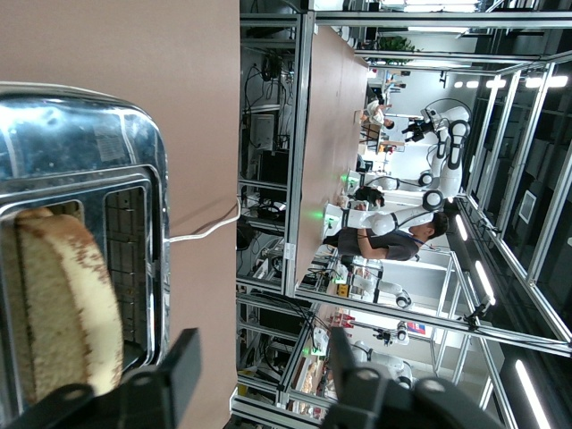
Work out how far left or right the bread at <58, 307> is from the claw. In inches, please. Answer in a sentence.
Laterally, the bread at <58, 307> lies away from the gripper tips by 3.7 in to the left.
